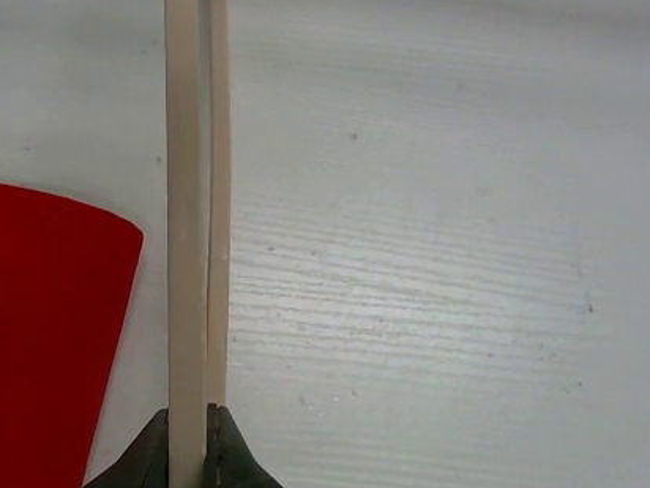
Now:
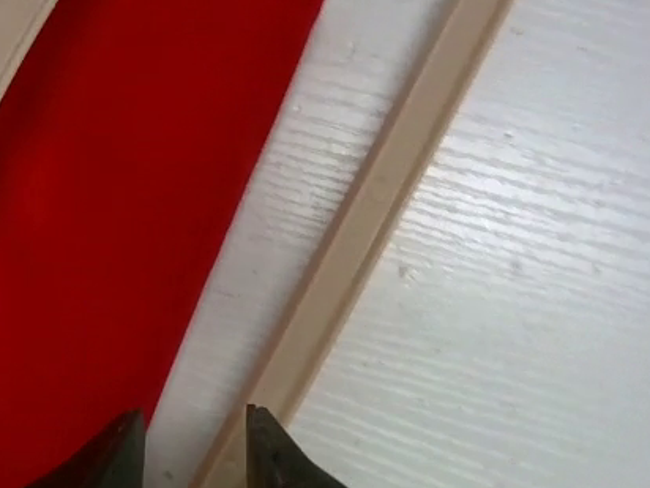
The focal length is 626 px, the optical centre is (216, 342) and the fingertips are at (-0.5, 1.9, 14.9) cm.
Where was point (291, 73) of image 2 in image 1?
[128, 296]
